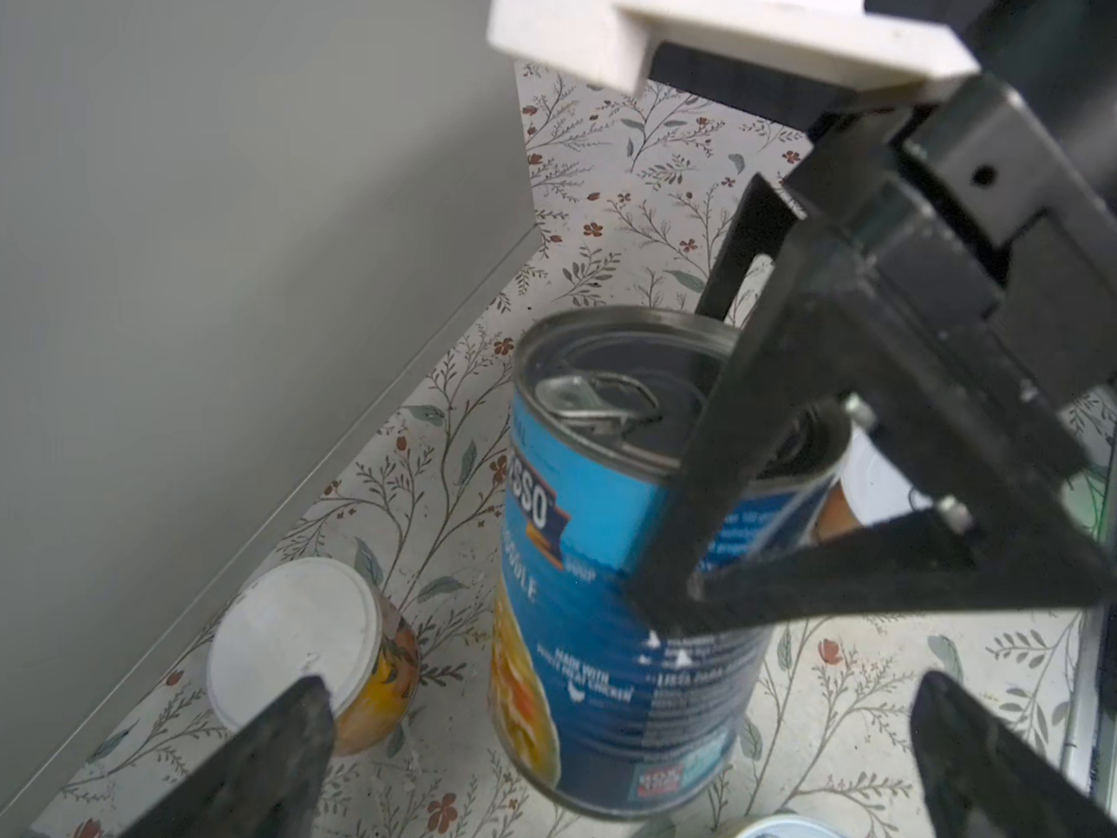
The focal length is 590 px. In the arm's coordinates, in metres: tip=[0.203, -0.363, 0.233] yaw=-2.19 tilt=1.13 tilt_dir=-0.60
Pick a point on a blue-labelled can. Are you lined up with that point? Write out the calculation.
Blue-labelled can: at (614, 706)
Where the gripper would land if lowered straight down: (619, 762)
Offset right in the picture ≈ -0.001 m
Offset up in the picture ≈ 0.009 m
Picture right, in the arm's axes = (cos(yaw), sin(yaw)) = (cos(-2.19), sin(-2.19)) = (-0.580, -0.814)
Picture up, in the arm's axes = (-sin(yaw), cos(yaw)) = (0.814, -0.580)
Move = offset right · picture right + offset up · picture up = -0.001 · (-0.580, -0.814) + 0.009 · (0.814, -0.580) = (0.008, -0.004) m
New position = tip + move = (0.203, -0.363) + (0.008, -0.004) = (0.211, -0.367) m
Distance to move = √(0.008² + (-0.004)²) = 0.009 m
Lined up (within 0.02 m)? 0.009 < 0.02, so yes
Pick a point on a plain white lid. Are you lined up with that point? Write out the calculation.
Plain white lid: at (302, 623)
Where the gripper would land if lowered straight down: (619, 762)
Offset right in the picture ≈ -0.132 m
Offset up in the picture ≈ 0.056 m
Picture right, in the arm's axes = (cos(yaw), sin(yaw)) = (cos(-2.19), sin(-2.19)) = (-0.580, -0.814)
Picture up, in the arm's axes = (-sin(yaw), cos(yaw)) = (0.814, -0.580)
Move = offset right · picture right + offset up · picture up = -0.132 · (-0.580, -0.814) + 0.056 · (0.814, -0.580) = (0.122, 0.075) m
New position = tip + move = (0.203, -0.363) + (0.122, 0.075) = (0.325, -0.288) m
Distance to move = √(0.122² + 0.075²) = 0.143 m
Lined up (within 0.02 m)? 0.143 ≥ 0.02, so no
